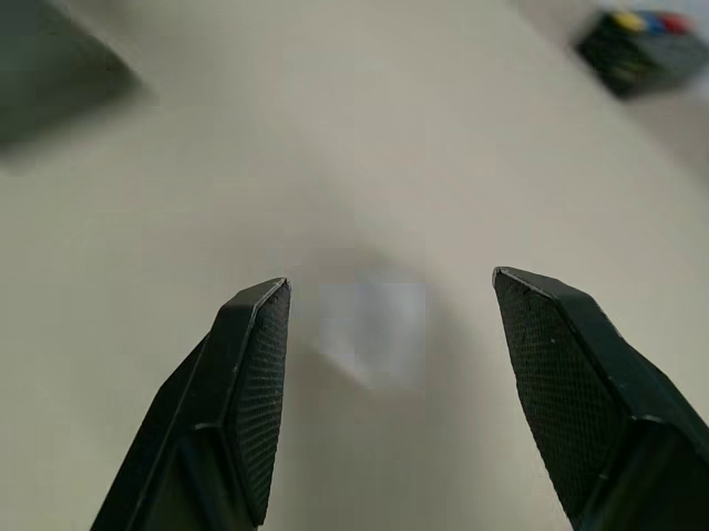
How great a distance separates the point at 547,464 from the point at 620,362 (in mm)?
24

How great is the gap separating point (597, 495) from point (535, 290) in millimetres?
33

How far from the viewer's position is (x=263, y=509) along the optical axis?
0.071 meters

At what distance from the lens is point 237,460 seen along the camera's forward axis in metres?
0.061

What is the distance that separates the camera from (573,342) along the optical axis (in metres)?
0.067

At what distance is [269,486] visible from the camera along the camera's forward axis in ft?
0.245

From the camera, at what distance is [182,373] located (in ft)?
0.217

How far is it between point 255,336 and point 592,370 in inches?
1.99

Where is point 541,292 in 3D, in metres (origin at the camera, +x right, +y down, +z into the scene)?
(0.034, 0.005, 0.078)

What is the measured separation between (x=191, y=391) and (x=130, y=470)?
0.040 ft

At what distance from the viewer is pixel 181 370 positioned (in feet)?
0.219

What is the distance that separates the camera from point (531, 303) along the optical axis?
0.268 feet

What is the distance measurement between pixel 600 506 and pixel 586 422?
1.2 centimetres

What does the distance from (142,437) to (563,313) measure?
65 mm

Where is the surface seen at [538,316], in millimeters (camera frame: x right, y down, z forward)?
(34, 9, 78)

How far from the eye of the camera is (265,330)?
7.6 cm

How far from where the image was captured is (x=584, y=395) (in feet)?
0.208

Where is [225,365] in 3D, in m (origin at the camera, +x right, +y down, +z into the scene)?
(-0.019, 0.015, 0.065)
